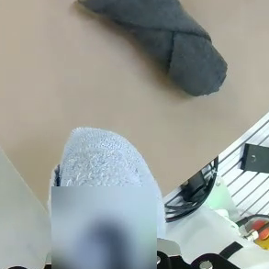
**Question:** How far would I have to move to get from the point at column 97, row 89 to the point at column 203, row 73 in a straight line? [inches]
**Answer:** 5.8

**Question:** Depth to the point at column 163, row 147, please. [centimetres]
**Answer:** 49.9

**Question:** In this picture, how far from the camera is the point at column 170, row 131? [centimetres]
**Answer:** 50.0

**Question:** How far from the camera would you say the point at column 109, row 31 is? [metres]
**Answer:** 0.454

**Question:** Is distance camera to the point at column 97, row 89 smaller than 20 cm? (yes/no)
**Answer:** No.

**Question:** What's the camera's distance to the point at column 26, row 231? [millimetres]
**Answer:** 1284

